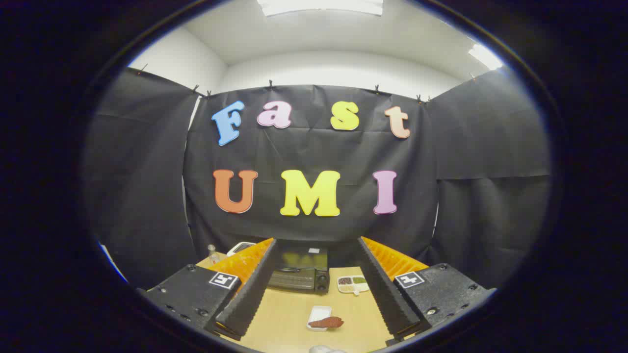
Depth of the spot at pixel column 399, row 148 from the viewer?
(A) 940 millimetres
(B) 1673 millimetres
A

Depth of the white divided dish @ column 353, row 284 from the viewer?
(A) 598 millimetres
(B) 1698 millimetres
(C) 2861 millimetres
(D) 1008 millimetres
A

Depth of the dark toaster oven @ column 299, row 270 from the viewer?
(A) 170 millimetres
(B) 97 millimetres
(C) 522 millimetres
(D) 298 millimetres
C

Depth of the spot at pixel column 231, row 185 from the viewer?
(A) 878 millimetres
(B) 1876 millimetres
A

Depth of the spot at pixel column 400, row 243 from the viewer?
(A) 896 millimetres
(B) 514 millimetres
A

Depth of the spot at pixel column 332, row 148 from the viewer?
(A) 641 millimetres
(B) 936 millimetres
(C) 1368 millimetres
B

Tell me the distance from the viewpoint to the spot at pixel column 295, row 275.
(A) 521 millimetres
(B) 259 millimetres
A

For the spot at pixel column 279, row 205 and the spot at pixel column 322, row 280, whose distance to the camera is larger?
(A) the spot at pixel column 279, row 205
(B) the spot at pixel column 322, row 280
A

